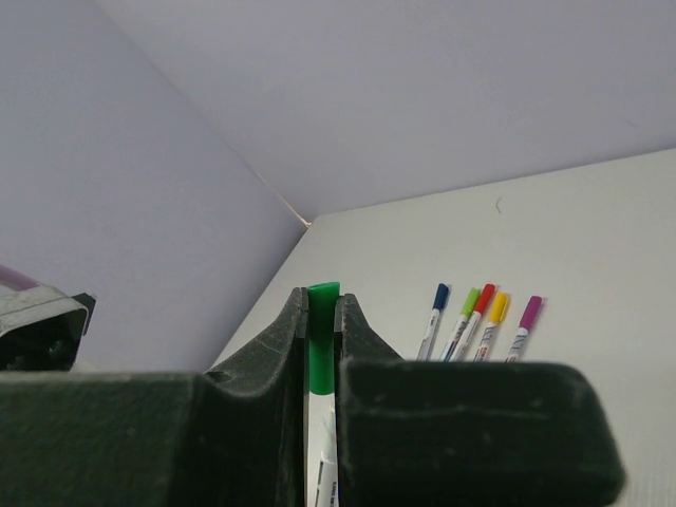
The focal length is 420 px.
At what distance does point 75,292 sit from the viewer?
0.703m

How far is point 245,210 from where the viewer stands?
934mm

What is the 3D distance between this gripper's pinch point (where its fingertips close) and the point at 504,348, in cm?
34.9

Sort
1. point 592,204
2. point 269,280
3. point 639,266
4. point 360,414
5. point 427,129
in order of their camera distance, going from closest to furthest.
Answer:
1. point 360,414
2. point 639,266
3. point 592,204
4. point 427,129
5. point 269,280

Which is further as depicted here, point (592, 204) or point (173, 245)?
point (173, 245)

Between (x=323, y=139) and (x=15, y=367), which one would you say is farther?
(x=323, y=139)

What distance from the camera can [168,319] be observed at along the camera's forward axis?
806 millimetres

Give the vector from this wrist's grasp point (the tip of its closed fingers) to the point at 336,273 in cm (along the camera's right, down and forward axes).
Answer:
(-1.4, 2.4, 60.7)

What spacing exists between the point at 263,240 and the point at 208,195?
0.525 feet

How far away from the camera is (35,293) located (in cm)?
18.4

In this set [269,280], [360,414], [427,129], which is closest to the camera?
[360,414]

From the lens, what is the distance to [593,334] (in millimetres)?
393

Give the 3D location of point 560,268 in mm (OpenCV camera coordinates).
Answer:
(242, 21, 467)

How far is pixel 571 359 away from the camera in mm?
388

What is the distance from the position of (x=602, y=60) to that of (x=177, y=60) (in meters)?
0.700

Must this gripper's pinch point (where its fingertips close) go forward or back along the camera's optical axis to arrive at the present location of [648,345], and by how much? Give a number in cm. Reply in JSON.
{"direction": "forward", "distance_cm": 20.6}

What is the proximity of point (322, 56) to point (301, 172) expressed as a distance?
296mm

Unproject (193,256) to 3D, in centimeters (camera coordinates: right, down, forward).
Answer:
(-31.1, 1.2, 84.7)

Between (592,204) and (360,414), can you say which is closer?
(360,414)

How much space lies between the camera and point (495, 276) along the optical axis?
518 mm

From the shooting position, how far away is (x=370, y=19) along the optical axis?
1.764 ft

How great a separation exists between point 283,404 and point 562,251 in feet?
1.581

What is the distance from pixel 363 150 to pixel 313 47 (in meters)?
0.194

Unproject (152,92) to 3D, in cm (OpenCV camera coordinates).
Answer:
(-38.1, -31.1, 81.2)

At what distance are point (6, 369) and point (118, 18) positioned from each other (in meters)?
0.813

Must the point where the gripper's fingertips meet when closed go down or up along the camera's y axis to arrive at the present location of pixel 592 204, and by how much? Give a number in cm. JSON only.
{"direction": "up", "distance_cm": 7.3}

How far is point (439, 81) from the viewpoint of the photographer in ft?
1.847
